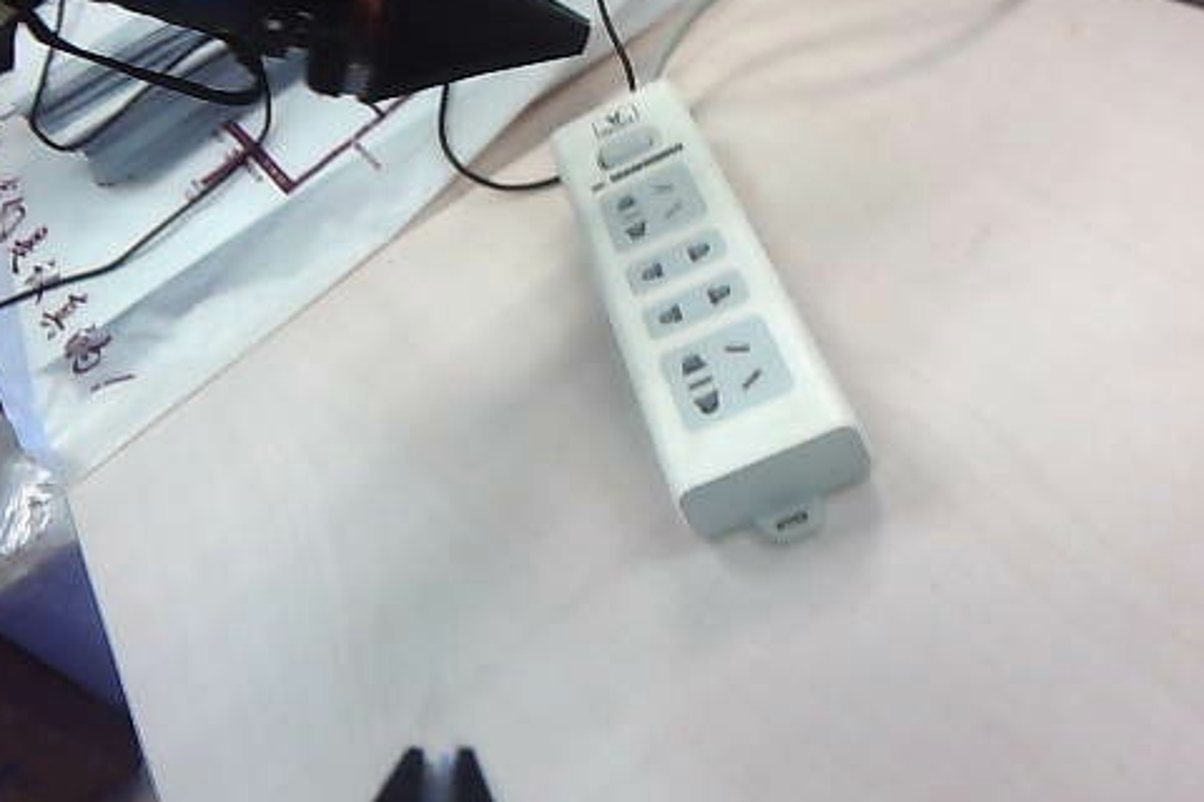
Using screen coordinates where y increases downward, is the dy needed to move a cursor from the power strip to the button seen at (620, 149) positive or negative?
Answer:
negative
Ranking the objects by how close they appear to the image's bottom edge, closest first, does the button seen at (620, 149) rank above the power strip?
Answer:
no
